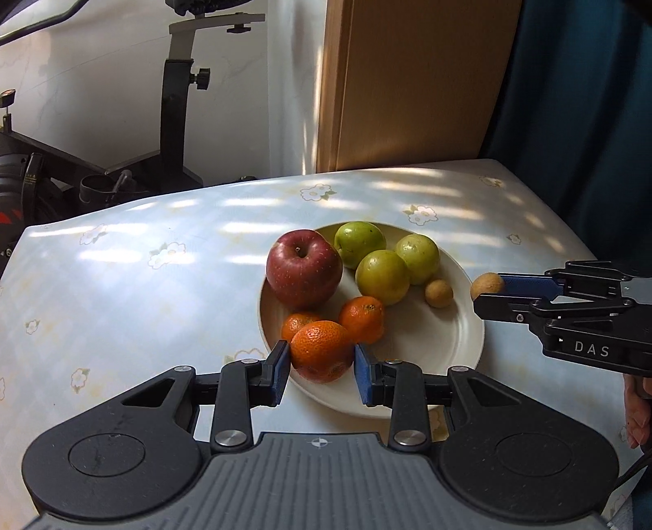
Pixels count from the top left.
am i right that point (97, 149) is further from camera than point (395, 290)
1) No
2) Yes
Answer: 2
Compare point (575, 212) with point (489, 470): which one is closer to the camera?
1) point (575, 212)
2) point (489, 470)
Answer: 2
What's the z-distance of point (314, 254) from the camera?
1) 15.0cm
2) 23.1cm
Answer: 2
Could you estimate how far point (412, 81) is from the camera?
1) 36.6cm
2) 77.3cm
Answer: 1
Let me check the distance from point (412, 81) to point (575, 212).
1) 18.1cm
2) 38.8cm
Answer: 2
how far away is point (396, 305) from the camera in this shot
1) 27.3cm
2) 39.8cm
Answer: 1
